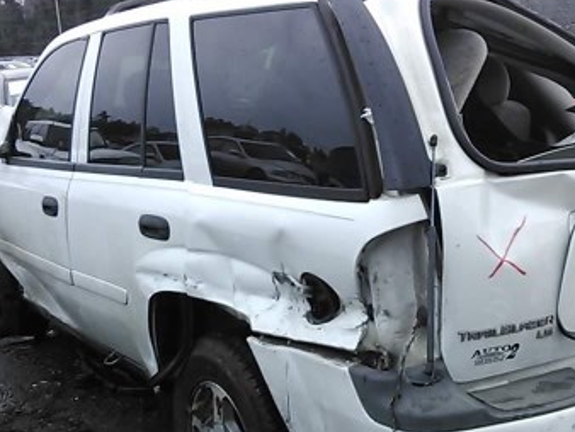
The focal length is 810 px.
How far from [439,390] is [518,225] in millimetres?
523

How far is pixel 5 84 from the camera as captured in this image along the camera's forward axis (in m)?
11.2

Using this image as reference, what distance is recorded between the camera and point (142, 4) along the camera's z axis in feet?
12.2

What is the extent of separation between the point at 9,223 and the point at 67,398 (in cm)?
104

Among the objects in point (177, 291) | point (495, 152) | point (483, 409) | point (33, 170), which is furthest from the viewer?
point (33, 170)

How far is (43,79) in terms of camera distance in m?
4.55

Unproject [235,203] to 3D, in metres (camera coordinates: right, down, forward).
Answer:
(-0.17, -0.04, 2.71)

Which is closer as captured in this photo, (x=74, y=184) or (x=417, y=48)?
(x=417, y=48)

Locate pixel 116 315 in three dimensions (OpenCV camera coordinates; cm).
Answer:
(-73, 43, 352)

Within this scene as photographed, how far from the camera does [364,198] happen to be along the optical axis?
227 cm

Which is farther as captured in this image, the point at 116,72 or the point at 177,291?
the point at 116,72

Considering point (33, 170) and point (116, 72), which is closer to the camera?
point (116, 72)

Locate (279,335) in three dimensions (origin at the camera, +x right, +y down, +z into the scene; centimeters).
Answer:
(-2, 36, 245)

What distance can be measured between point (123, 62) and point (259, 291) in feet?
4.84

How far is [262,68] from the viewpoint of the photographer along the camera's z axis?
2759mm

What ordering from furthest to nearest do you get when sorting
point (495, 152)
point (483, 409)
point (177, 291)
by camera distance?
1. point (495, 152)
2. point (177, 291)
3. point (483, 409)

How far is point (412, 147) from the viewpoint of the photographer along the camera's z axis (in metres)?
2.25

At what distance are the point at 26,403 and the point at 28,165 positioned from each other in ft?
4.30

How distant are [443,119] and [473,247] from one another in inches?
15.2

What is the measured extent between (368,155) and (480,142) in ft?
4.58

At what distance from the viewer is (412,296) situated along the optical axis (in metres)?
2.24

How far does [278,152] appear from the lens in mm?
2648

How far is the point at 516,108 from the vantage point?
3.64 meters
